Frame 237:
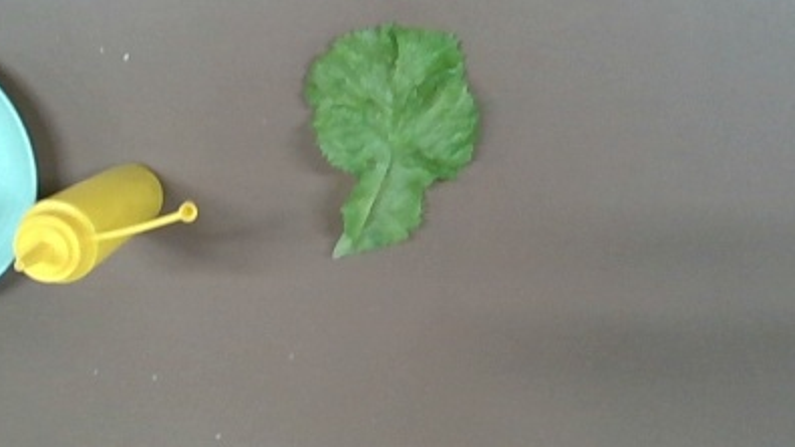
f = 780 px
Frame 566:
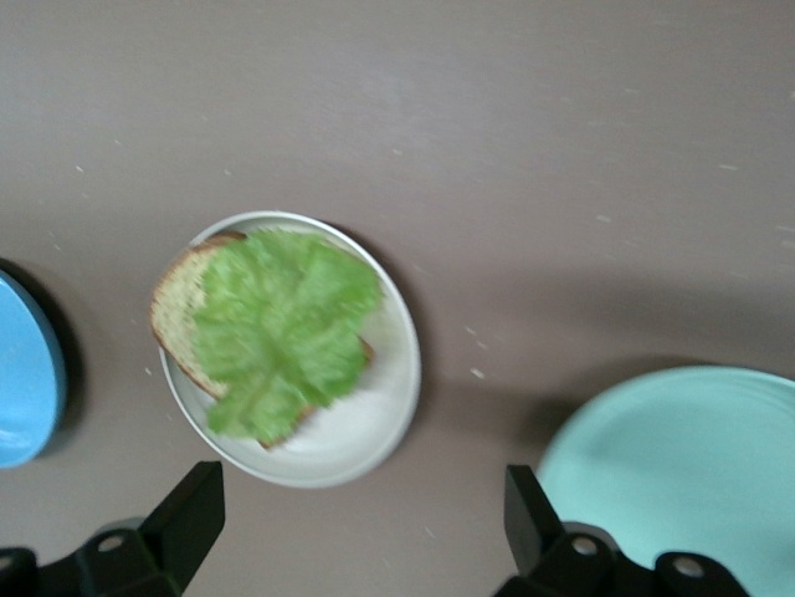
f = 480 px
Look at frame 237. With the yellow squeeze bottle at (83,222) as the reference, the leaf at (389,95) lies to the right in the picture.
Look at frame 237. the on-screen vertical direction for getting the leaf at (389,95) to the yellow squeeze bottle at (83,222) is down
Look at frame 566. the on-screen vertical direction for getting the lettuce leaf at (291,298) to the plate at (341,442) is down
